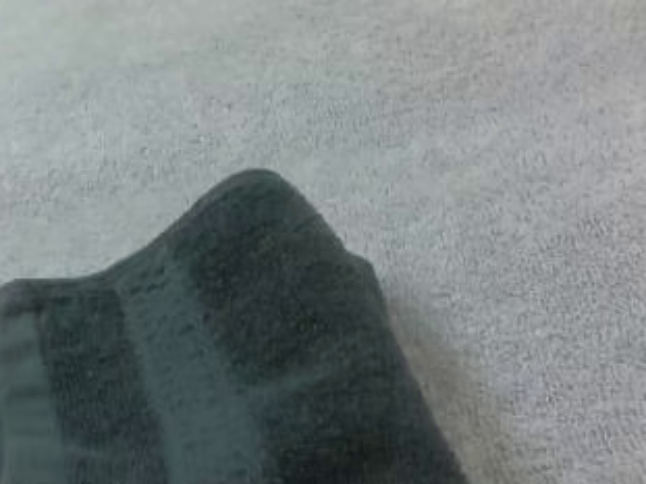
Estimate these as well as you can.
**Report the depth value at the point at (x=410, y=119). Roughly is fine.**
About 47 cm

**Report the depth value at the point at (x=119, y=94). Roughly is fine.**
About 51 cm

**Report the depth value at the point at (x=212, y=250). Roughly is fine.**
About 39 cm

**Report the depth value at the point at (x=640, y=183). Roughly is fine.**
About 43 cm

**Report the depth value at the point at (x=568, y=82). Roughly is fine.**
About 47 cm

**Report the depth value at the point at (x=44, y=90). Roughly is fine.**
About 52 cm

